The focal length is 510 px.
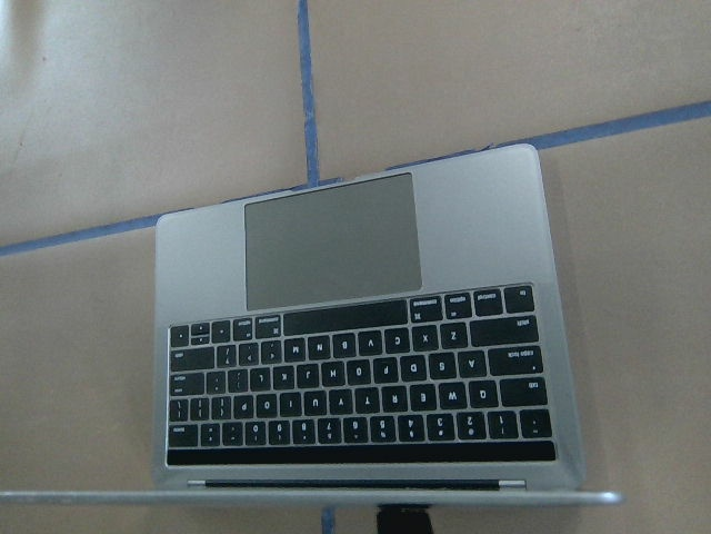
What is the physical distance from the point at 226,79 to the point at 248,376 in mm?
257

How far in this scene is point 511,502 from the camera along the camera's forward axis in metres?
0.299

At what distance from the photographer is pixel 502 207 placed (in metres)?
0.337

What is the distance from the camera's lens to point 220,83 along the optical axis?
0.450 m

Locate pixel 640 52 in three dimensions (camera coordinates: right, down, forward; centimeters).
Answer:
(18.5, -13.9, 33.5)

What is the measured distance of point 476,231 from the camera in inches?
13.41

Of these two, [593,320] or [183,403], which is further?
[183,403]

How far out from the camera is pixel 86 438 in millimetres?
427

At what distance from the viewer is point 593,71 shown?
34.3 centimetres

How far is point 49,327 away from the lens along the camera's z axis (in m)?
0.464

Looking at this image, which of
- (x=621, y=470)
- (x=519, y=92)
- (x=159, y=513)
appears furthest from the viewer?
(x=159, y=513)

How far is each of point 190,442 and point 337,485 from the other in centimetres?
12.0

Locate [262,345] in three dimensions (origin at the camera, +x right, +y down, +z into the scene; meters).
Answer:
(-0.069, 0.059, 0.378)

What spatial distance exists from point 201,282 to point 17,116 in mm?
315

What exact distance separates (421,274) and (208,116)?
0.242 metres

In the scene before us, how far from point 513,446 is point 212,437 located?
0.212 metres

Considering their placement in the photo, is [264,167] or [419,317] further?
[264,167]

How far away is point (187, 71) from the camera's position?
1.530 feet

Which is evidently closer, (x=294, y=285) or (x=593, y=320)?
(x=593, y=320)

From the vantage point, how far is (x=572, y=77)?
347 millimetres

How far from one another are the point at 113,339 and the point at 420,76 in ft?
1.085

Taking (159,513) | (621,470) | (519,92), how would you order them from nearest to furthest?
(621,470)
(519,92)
(159,513)

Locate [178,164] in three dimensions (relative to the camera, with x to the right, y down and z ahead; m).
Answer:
(-0.156, -0.088, 0.449)
